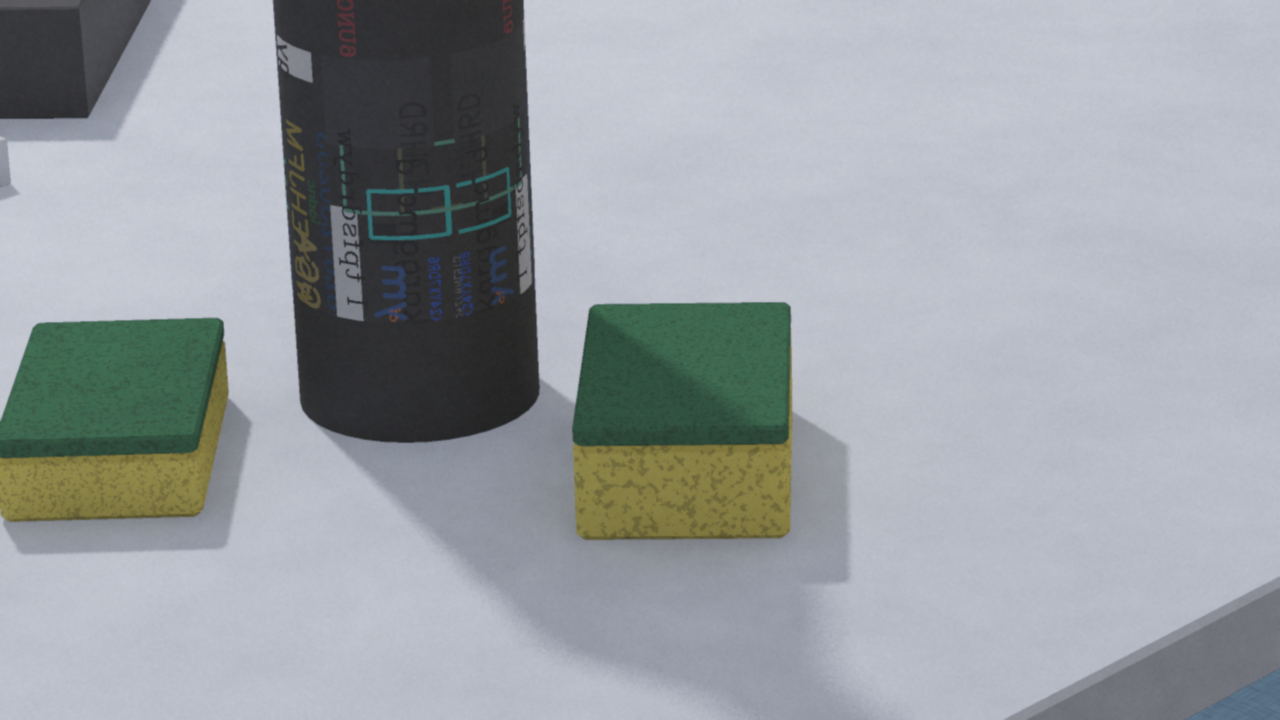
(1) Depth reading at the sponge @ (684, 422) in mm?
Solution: 1174 millimetres
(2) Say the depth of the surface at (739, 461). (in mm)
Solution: 1174 millimetres
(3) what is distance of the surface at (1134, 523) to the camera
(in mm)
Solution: 1188 millimetres
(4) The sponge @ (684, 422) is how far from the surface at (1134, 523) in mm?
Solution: 135 millimetres
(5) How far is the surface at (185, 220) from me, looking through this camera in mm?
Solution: 1439 millimetres
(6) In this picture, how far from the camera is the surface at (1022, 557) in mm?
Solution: 1169 millimetres
